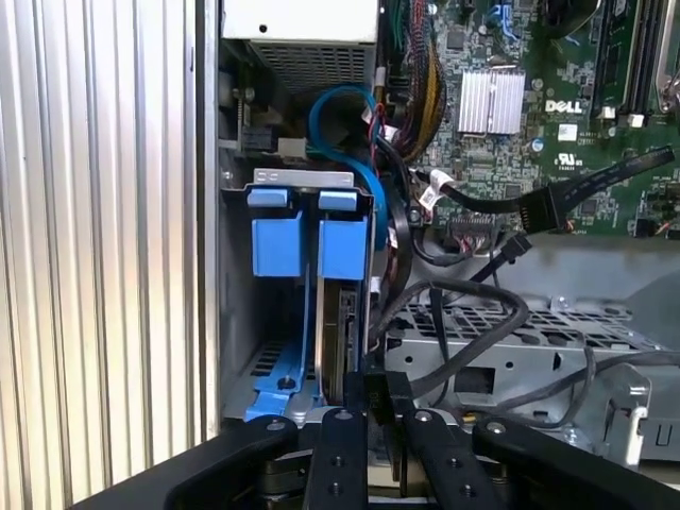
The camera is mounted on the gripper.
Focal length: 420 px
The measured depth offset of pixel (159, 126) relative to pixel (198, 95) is 171 millimetres.
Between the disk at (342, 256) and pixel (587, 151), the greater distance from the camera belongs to pixel (587, 151).
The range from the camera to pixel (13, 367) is 374 millimetres.
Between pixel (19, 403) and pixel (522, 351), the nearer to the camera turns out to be pixel (522, 351).
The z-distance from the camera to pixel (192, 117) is 336 millimetres.
